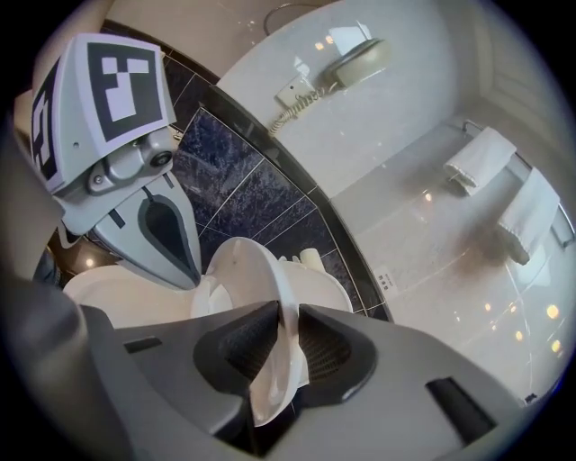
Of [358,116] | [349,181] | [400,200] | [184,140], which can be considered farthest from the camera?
[349,181]

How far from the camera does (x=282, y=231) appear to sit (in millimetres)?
725

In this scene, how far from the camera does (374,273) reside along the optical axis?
1.277 ft

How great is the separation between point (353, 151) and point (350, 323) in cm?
54.6

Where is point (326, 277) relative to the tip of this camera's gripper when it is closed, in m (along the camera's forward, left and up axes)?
(0.194, -0.094, -0.042)

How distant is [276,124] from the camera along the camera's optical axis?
27.8 centimetres

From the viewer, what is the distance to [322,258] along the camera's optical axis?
532mm

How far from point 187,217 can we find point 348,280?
0.47 metres

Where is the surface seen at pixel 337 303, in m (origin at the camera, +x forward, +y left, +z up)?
(0.268, -0.105, -0.146)

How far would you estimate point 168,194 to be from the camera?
0.10m

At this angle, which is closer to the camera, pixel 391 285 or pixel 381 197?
pixel 391 285

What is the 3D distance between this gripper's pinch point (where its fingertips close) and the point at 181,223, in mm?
124

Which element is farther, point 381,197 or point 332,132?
point 381,197

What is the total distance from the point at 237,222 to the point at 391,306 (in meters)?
0.66

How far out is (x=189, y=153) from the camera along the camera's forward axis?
31.3cm

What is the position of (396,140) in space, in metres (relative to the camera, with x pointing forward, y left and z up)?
(0.391, -0.432, 0.387)

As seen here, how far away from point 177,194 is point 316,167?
45.5 centimetres

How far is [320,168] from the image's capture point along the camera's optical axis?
465mm

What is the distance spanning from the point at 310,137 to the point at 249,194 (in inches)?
11.42

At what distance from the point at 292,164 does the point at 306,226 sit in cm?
30.0

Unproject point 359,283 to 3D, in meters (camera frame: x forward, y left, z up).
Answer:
(0.408, -0.234, -0.155)

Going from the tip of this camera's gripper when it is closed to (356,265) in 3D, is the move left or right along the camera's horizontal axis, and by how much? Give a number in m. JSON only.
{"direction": "right", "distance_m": 0.241}

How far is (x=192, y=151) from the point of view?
0.31 metres

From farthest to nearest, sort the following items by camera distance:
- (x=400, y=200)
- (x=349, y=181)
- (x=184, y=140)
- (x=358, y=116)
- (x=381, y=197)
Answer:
(x=349, y=181), (x=381, y=197), (x=400, y=200), (x=358, y=116), (x=184, y=140)

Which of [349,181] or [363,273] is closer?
[363,273]

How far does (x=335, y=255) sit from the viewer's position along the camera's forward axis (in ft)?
1.64

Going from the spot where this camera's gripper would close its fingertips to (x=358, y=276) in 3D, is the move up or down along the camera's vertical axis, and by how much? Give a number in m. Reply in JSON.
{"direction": "down", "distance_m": 0.082}
